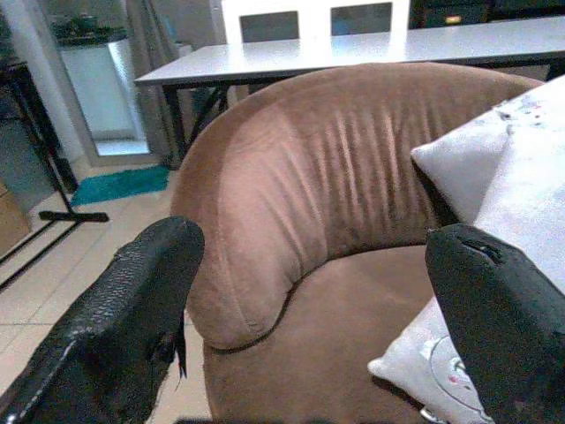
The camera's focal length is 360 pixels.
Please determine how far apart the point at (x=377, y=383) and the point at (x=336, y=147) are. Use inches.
16.8 in

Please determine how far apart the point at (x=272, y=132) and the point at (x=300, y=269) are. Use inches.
10.7 in

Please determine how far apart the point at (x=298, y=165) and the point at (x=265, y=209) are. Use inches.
4.9 in

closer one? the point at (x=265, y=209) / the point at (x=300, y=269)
the point at (x=265, y=209)

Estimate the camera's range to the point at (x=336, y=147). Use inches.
28.5 in

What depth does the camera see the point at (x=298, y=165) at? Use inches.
27.4 in

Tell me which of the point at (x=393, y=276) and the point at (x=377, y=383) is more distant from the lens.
the point at (x=393, y=276)

